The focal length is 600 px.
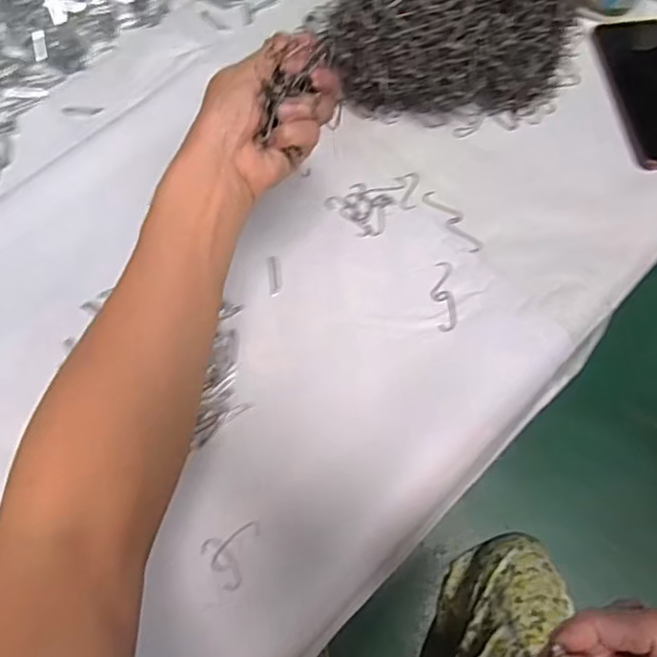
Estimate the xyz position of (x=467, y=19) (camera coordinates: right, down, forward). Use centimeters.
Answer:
(10.8, -24.0, 45.3)

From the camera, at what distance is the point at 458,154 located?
52.9 cm

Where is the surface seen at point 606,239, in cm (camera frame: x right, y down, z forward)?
(23.7, -7.5, 49.8)

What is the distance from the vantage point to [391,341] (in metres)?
0.469

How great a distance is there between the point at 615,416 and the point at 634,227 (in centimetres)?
85.3

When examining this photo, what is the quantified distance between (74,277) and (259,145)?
21.7 cm

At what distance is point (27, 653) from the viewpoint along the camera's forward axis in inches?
9.09

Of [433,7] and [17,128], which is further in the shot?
[17,128]

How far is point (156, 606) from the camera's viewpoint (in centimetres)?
40.7

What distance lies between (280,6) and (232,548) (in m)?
0.503

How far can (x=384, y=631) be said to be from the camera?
117.1 cm

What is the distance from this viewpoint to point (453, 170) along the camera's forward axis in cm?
52.3

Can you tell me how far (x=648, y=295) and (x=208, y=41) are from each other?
1.301m

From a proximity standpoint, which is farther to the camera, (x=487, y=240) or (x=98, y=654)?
(x=487, y=240)

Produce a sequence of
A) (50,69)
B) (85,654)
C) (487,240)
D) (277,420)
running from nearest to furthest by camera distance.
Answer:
(85,654) → (277,420) → (487,240) → (50,69)

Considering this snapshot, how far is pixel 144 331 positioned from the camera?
1.028 feet

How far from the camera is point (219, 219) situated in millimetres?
356

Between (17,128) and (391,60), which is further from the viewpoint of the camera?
(17,128)

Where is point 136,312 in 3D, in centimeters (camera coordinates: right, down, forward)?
(-9.8, -0.9, 31.7)

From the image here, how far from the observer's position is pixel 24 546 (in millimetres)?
261

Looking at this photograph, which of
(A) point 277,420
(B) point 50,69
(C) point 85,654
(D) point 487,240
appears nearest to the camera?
(C) point 85,654

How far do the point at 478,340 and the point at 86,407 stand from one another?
293mm

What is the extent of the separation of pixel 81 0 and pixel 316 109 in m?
0.349
